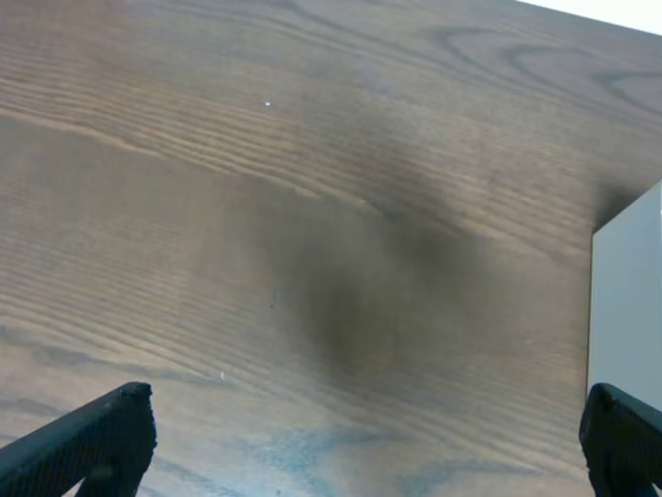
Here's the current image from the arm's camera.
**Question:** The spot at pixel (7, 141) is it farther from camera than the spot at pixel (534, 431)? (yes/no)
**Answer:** yes

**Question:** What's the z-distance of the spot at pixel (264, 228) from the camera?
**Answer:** 16.3 inches

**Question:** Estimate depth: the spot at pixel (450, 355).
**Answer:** 14.5 inches

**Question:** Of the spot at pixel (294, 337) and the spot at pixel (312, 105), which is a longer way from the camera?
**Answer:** the spot at pixel (312, 105)

